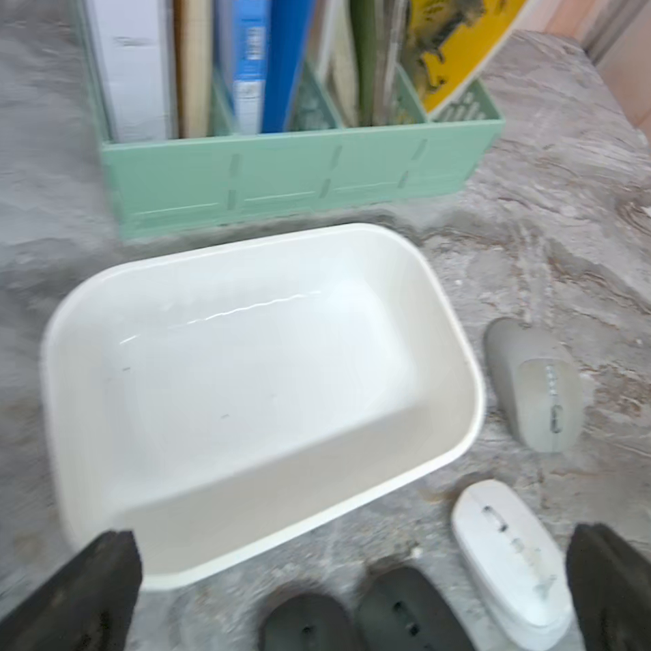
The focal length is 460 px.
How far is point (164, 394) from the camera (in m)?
0.303
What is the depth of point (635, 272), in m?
0.502
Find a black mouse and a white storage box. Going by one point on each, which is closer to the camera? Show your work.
Black mouse: at (307, 637), depth ~ 25.2 cm
White storage box: at (262, 381), depth ~ 32.6 cm
Compare the depths: 25.2 < 32.6
Closer: black mouse
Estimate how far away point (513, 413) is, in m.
0.370
